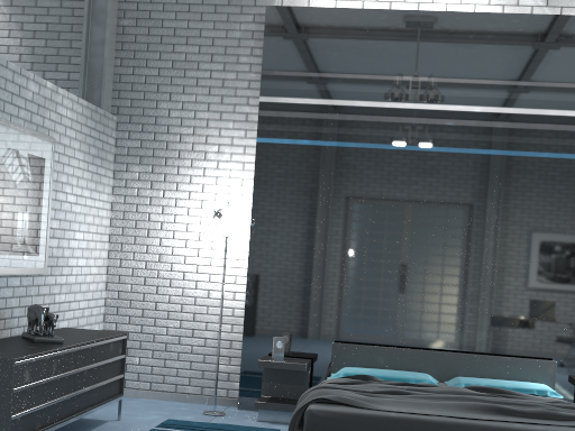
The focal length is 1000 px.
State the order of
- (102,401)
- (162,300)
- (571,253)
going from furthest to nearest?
(162,300), (571,253), (102,401)

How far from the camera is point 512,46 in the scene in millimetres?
8428

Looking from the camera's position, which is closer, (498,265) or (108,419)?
(108,419)

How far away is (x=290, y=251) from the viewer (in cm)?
856

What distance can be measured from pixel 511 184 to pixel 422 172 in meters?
0.74

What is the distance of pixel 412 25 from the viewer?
853cm

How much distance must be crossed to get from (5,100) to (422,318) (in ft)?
12.7

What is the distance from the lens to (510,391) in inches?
282

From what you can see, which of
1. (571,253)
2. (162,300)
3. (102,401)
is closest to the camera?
(102,401)

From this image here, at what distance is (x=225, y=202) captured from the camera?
8802mm

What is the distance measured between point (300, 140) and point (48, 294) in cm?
255

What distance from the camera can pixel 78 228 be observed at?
317 inches

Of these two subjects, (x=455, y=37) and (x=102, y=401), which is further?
(x=455, y=37)

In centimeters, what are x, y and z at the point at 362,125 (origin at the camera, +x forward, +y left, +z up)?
(854, -63, 76)

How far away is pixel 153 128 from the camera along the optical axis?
8918mm

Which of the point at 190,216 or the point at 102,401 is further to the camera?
the point at 190,216

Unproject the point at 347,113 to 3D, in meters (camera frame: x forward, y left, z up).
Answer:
(8.56, -0.51, 0.86)

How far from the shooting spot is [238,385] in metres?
8.70

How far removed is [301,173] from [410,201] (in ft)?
3.14

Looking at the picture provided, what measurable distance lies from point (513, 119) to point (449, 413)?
10.0 feet

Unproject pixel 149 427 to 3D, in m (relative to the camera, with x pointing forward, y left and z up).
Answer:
(7.40, 1.04, -1.60)

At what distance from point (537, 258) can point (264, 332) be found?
237 cm

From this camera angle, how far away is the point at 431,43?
27.9 ft
